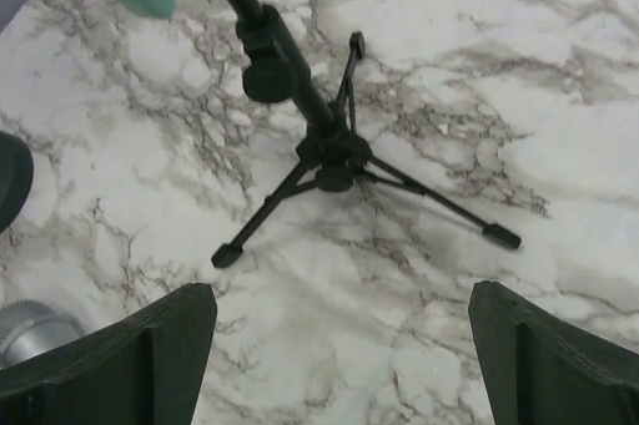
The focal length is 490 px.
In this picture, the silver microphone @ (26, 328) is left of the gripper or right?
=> Left
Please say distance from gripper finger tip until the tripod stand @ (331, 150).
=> 142 millimetres
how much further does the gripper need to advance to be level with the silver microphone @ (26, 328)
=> 75 millimetres
